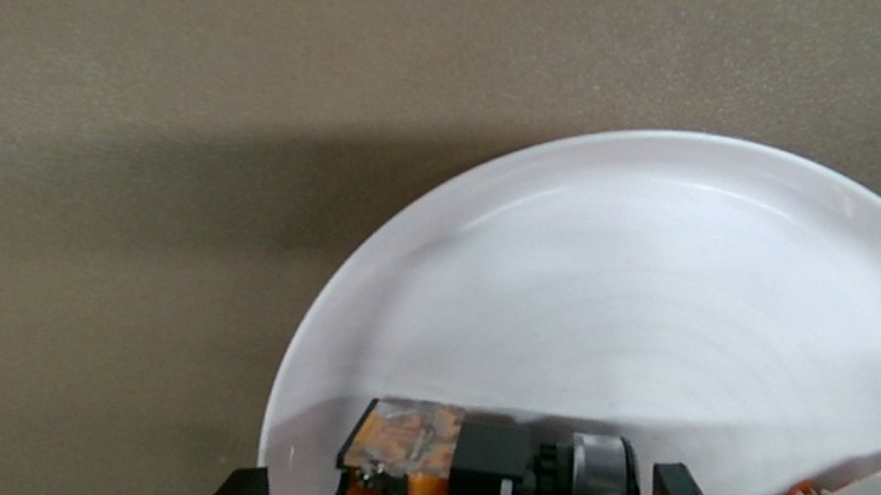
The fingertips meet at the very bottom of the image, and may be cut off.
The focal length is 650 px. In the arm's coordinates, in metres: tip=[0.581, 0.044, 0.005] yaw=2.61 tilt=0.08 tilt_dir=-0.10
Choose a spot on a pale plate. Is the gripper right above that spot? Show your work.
Pale plate: at (710, 297)
Going straight down, the gripper lands at: (461, 477)
Offset right in the image ~ 0.062 m
Offset up in the image ~ 0.045 m
Image right, in the arm's axes = (cos(yaw), sin(yaw)) = (cos(2.61), sin(2.61)) = (-0.862, 0.507)
Image up, in the arm's axes = (-sin(yaw), cos(yaw)) = (-0.507, -0.862)
Move = offset right * image right + offset up * image up = 0.062 * (-0.862, 0.507) + 0.045 * (-0.507, -0.862) = (-0.076, -0.007) m
Goal = tip + move = (0.581, 0.044) + (-0.076, -0.007) = (0.505, 0.037) m
Length of the move = sqrt((-0.076)**2 + (-0.007)**2) = 0.076 m
Lined up (within 0.02 m)? 0.076 >= 0.02, so no
